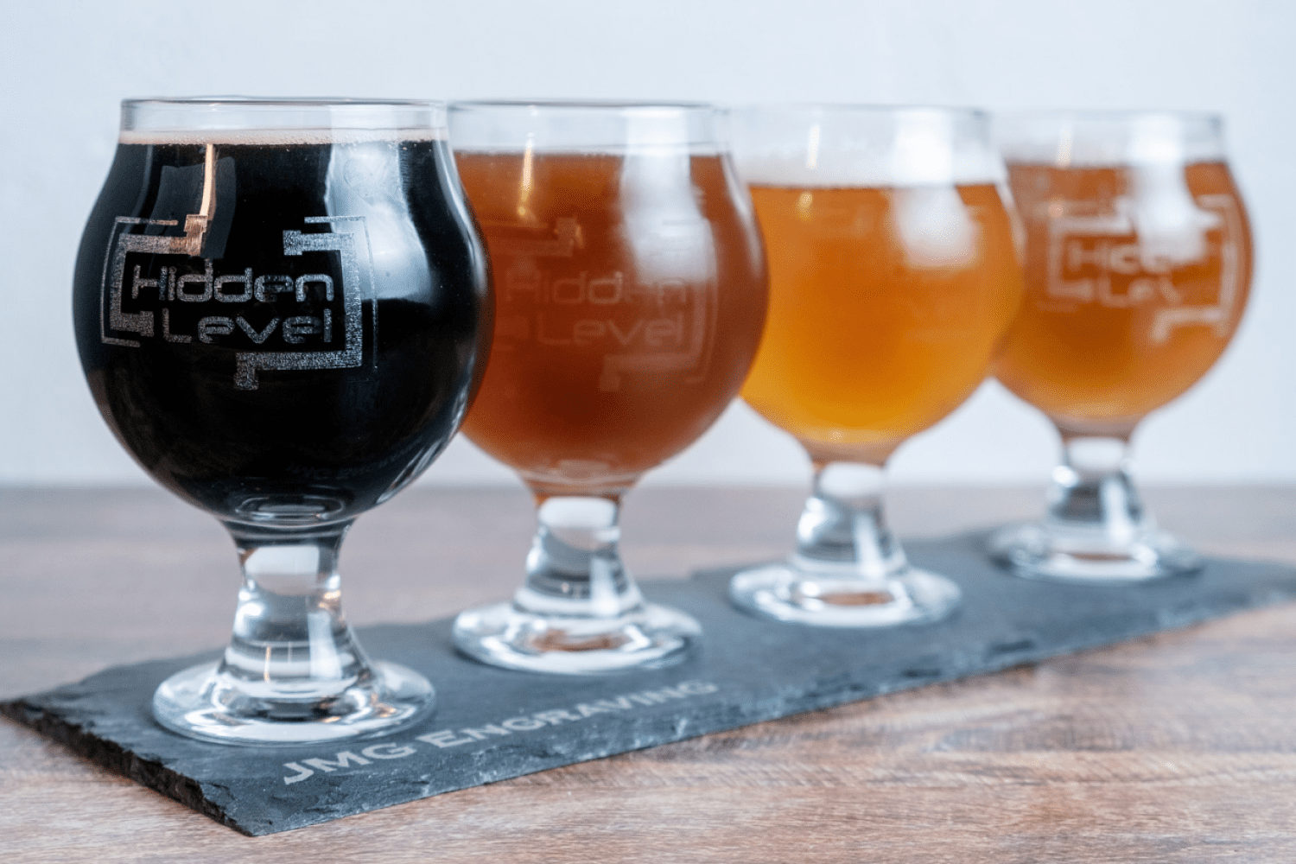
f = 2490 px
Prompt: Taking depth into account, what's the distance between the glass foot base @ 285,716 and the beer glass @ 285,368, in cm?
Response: 6.3

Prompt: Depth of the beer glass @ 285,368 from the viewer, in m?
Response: 0.399

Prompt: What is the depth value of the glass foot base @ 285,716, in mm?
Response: 422

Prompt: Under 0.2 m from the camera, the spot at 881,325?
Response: No

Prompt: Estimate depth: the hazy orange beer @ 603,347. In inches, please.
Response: 17.9

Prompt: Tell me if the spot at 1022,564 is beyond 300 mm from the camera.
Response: Yes

